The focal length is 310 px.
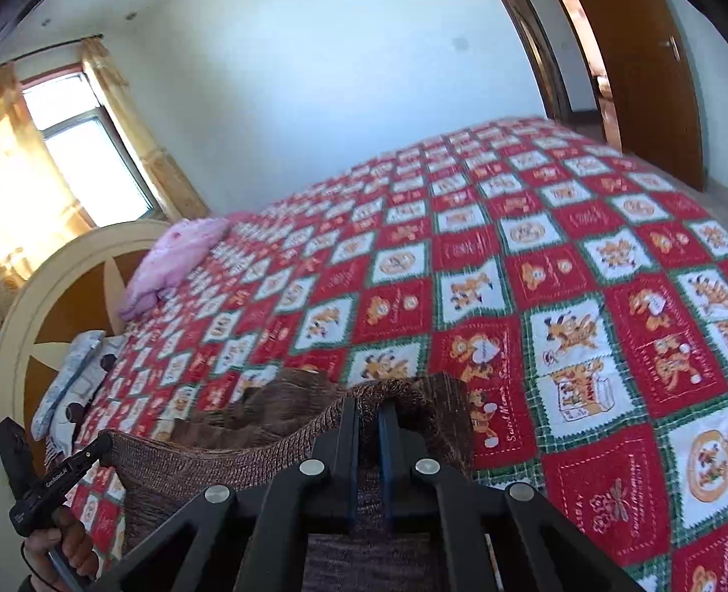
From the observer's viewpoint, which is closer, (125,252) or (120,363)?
(120,363)

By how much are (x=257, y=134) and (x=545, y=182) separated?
81.37 inches

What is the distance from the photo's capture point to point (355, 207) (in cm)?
74.9

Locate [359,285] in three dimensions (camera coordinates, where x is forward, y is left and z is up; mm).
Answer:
(431, 7, 15)

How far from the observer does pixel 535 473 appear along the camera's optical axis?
157 mm

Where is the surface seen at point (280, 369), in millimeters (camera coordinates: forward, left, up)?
(371, 107, -92)

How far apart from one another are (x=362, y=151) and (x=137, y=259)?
1.567 m

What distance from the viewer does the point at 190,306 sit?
790 millimetres

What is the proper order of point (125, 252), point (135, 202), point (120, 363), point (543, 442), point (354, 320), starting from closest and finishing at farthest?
1. point (543, 442)
2. point (354, 320)
3. point (120, 363)
4. point (125, 252)
5. point (135, 202)

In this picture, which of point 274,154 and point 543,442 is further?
point 274,154

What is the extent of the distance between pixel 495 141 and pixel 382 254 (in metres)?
0.567

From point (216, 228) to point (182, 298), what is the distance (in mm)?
555

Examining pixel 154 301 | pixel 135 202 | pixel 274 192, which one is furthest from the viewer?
pixel 274 192

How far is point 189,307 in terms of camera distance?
30.93 inches

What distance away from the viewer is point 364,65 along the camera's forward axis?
5.216 feet

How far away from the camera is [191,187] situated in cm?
174.3

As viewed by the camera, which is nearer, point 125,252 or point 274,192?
point 125,252

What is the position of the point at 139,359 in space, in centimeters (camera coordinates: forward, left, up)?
(69.0, 63.9, -16.3)

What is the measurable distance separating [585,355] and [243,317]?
54.7 centimetres

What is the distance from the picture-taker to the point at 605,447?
0.141 metres

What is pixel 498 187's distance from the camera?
501 mm

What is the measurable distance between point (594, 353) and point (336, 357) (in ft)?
0.875

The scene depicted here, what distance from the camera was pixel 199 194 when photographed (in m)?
1.815
